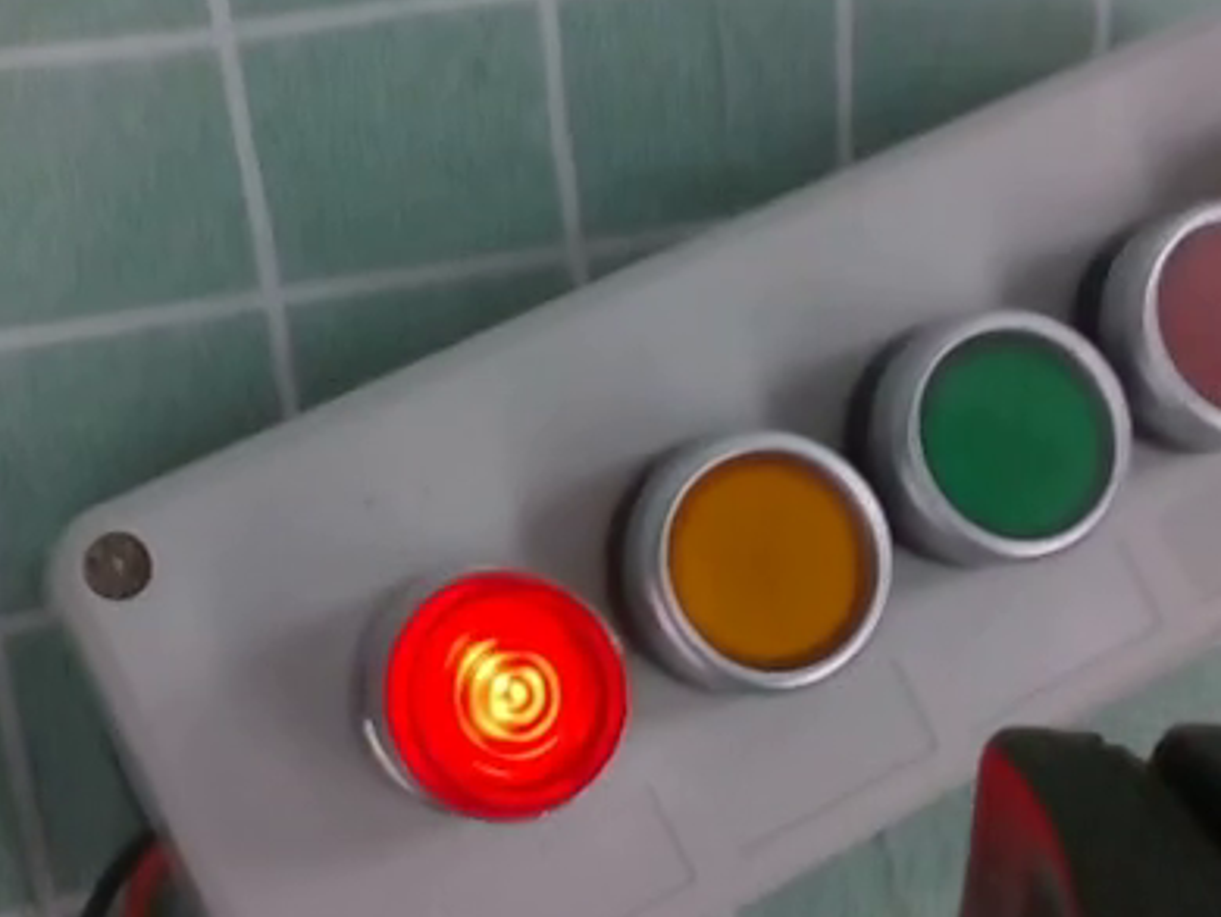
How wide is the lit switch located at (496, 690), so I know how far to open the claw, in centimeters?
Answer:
Around 2.5 centimeters across.
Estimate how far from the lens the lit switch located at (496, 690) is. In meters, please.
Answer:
Maybe 0.184 meters.
